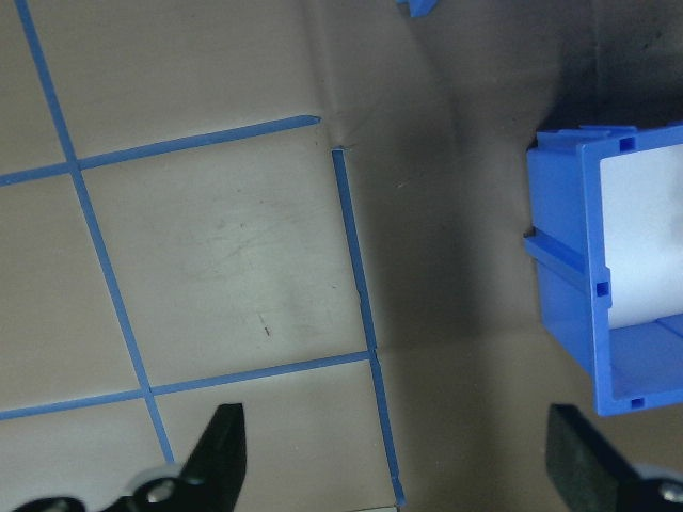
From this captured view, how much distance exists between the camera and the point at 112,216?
46.5cm

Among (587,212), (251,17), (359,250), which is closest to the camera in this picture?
(587,212)

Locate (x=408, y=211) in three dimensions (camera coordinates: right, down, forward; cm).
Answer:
(5.9, -4.2, 46.4)

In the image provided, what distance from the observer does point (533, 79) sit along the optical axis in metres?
0.432

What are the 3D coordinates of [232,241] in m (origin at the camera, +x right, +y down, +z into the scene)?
(-0.109, -0.014, 0.472)

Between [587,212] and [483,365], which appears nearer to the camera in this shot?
[587,212]

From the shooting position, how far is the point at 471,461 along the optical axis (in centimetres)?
53.9

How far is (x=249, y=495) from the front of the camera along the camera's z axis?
55.2 cm

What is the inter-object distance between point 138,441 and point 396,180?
1.278ft

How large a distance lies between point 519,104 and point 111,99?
1.184 ft

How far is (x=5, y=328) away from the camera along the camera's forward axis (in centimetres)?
49.6

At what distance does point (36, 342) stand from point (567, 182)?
516 millimetres

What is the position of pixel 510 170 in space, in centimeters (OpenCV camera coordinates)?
(15.1, -7.9, 45.4)

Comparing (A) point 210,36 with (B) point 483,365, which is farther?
(B) point 483,365

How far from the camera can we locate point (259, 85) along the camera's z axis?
43.3 centimetres

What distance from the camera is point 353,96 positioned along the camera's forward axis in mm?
436

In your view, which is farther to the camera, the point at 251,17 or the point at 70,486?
the point at 70,486

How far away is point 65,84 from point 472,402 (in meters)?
0.494

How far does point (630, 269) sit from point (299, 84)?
1.167ft

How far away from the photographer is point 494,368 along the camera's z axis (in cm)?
50.9

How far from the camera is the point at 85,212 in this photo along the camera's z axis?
0.464m

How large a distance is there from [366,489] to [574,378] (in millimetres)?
255

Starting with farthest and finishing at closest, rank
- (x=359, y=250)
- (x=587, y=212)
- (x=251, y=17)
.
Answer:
(x=359, y=250) > (x=251, y=17) > (x=587, y=212)
